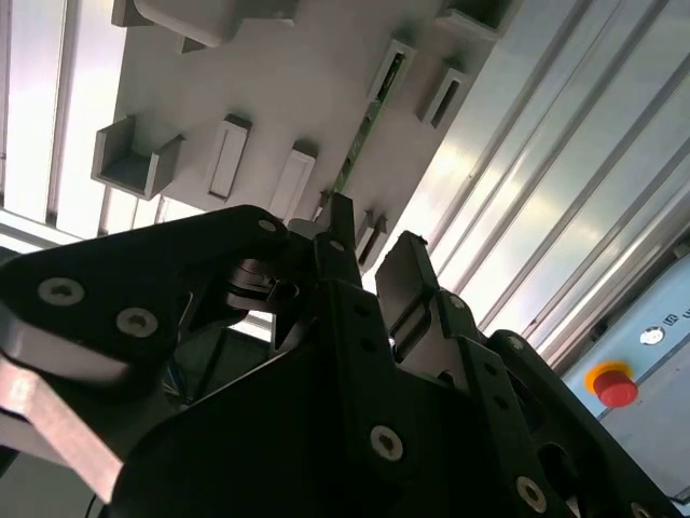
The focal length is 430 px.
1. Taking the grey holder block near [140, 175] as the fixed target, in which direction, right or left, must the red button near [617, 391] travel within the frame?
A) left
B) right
A
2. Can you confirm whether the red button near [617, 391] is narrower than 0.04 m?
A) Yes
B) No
A
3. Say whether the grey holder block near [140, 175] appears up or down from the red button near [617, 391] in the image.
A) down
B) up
B
